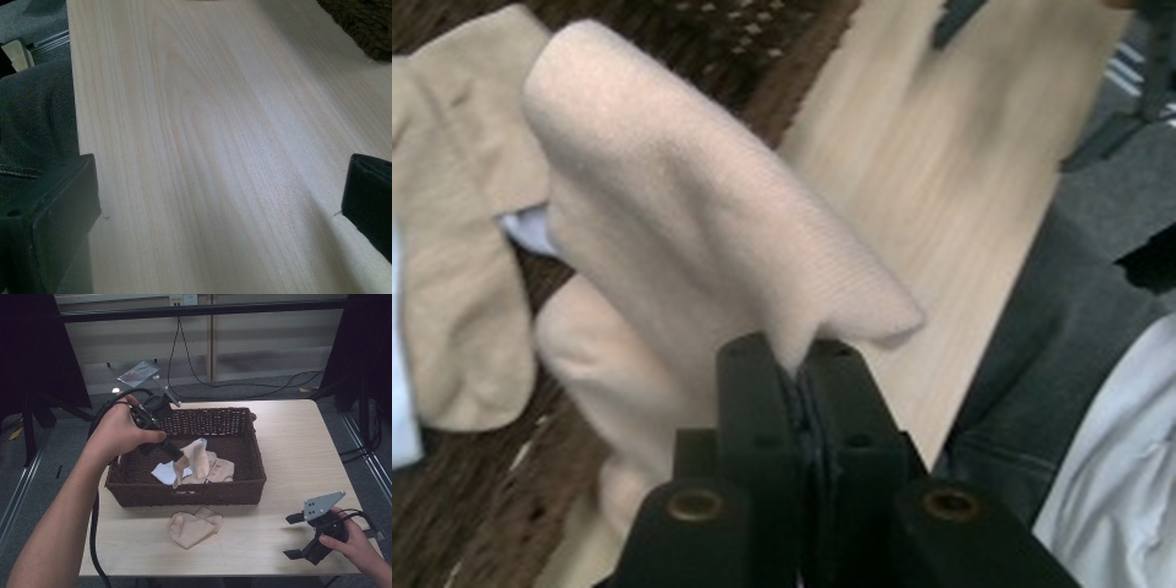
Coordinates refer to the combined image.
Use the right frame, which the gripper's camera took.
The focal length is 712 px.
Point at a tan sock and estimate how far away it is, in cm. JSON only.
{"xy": [430, 200], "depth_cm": 29.5}
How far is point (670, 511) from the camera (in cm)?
7.1
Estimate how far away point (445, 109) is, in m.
0.293
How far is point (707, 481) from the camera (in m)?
0.074
